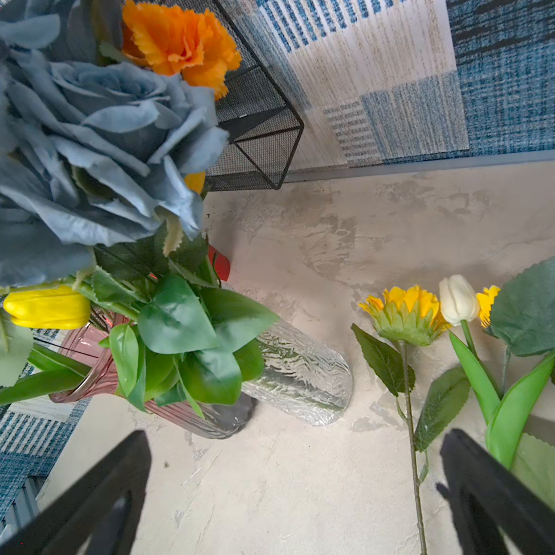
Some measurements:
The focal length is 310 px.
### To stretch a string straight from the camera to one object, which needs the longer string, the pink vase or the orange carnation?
The pink vase.

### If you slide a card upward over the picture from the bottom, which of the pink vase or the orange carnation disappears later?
The orange carnation.

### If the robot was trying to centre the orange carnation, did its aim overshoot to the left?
No.

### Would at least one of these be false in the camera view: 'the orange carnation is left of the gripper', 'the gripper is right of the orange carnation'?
No.

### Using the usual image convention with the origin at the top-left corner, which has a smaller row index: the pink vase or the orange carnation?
The orange carnation.

